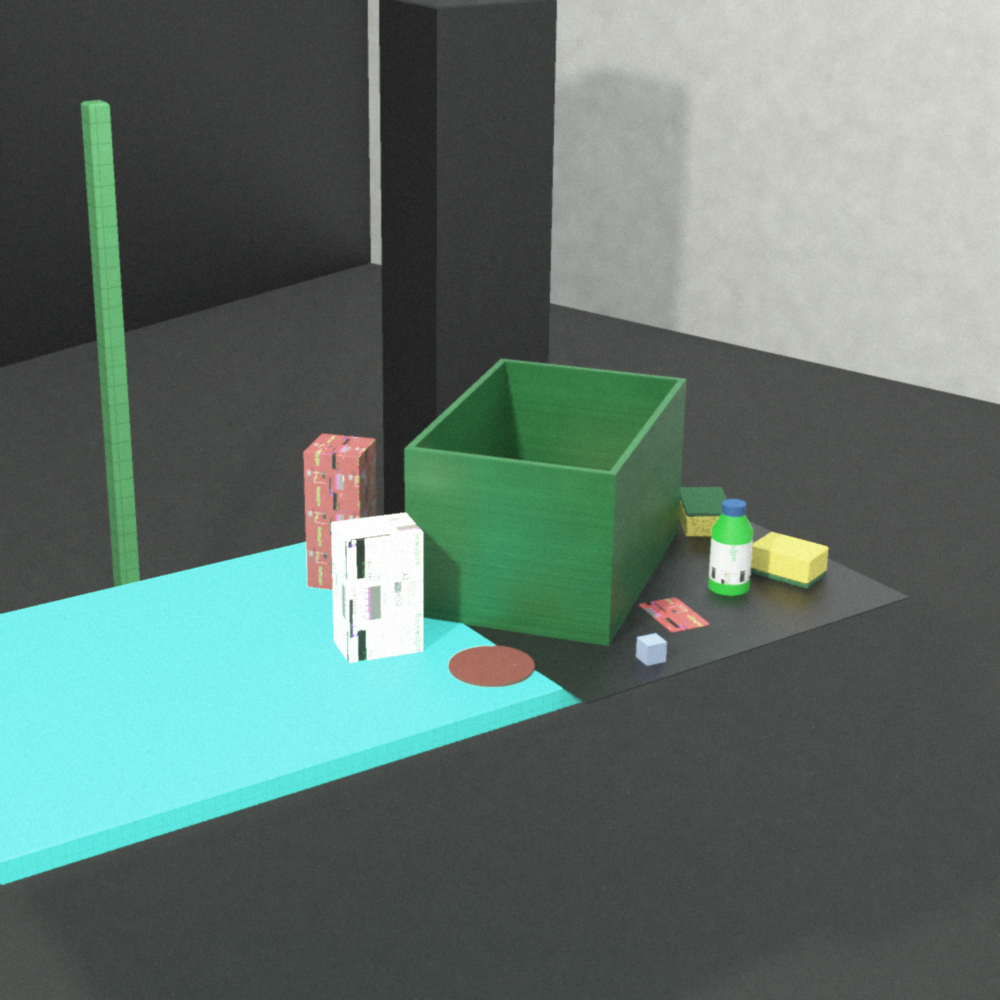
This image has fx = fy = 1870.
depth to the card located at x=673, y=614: 2.33 metres
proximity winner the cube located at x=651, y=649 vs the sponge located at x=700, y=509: the cube
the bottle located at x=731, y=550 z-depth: 2.36 metres
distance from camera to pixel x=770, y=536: 2.46 metres
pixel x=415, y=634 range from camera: 2.21 metres
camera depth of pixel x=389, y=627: 2.20 metres
